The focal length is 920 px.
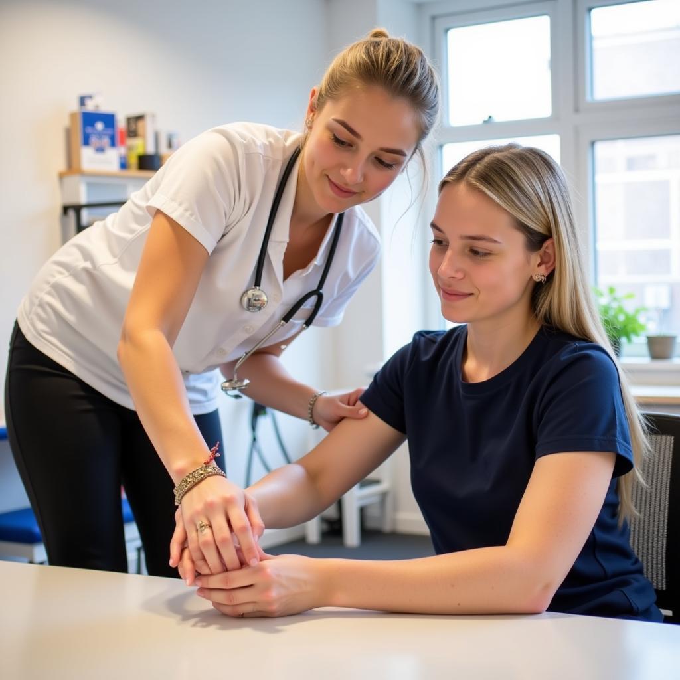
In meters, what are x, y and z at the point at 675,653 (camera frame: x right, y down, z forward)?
(0.35, 0.32, 0.95)

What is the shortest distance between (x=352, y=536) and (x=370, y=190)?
325 centimetres

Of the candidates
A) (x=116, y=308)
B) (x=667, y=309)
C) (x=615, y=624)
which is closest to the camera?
(x=615, y=624)

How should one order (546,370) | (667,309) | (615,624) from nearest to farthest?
(615,624) → (546,370) → (667,309)

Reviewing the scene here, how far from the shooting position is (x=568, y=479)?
4.05ft

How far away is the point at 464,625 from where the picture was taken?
1.07m

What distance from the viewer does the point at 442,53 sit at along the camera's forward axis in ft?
16.4

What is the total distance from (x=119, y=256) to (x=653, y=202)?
140 inches

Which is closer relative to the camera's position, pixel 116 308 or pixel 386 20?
pixel 116 308

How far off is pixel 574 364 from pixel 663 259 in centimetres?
349

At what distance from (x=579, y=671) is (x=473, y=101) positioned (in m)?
4.40

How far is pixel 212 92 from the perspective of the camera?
4266 mm

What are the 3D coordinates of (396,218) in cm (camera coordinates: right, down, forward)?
(29, -64, 478)

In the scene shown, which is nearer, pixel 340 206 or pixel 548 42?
pixel 340 206

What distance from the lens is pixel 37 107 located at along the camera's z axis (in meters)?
3.48

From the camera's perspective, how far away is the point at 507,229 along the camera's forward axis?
1477mm

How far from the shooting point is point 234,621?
1108 mm

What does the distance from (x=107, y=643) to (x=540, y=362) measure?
777mm

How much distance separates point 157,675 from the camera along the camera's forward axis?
3.01 ft

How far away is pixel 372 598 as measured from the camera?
1.14 m

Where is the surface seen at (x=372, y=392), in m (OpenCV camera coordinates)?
(0.06, 0.10, 1.70)

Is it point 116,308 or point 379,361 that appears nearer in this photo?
point 116,308

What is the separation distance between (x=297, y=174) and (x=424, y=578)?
2.59 ft
